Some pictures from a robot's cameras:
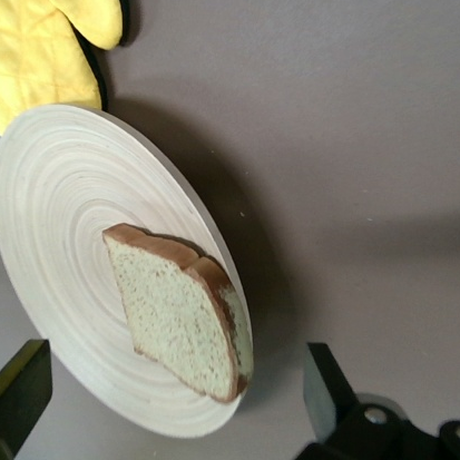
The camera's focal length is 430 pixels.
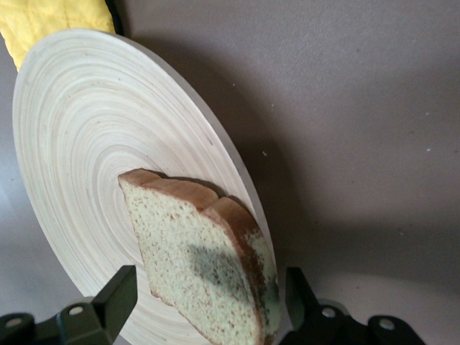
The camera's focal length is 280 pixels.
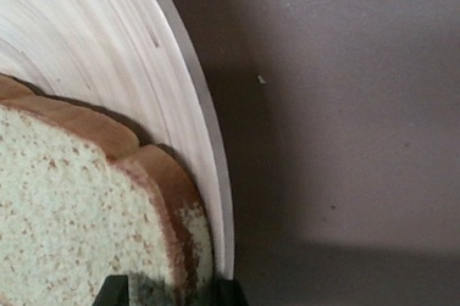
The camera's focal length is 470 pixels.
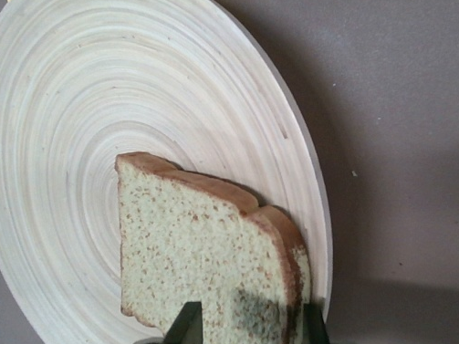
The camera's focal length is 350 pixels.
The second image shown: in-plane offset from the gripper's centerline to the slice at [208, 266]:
left 0.1 in, up 0.2 in
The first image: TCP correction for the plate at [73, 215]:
left 4.6 in, up 0.4 in
